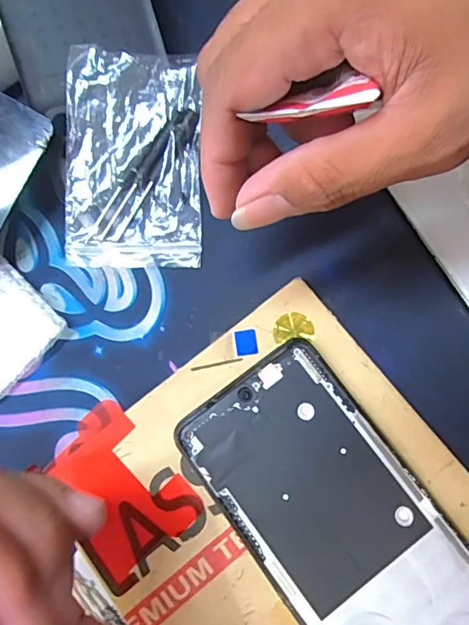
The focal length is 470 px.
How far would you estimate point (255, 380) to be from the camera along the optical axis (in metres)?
0.213

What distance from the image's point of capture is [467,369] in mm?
223

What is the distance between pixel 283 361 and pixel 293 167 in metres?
0.094

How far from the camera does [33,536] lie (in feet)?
0.410

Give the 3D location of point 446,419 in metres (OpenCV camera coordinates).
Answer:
(0.098, 0.050, 0.217)

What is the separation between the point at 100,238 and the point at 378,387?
15.6cm

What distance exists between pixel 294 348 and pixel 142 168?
4.71 inches

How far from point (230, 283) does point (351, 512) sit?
119 millimetres

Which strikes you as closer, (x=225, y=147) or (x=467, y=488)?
(x=225, y=147)

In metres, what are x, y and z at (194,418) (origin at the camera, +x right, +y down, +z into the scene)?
(-0.018, 0.047, 0.210)

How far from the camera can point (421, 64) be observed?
5.03 inches

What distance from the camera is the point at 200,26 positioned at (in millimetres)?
267

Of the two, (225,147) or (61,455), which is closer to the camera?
(225,147)

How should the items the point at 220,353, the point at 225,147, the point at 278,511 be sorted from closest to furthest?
the point at 225,147, the point at 278,511, the point at 220,353

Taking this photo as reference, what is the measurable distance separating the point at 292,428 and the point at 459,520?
83 millimetres

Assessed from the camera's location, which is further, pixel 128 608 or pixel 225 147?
pixel 128 608

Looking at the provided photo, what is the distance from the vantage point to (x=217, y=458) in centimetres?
20.8

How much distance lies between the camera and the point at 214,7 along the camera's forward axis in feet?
0.883

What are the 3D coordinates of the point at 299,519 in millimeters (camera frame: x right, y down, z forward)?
(28, 89, 203)

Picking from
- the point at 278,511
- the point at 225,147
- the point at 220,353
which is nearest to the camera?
the point at 225,147

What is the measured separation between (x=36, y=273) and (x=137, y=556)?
14.5 centimetres

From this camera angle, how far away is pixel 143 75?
0.766 ft

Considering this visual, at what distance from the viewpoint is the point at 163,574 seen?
0.208m
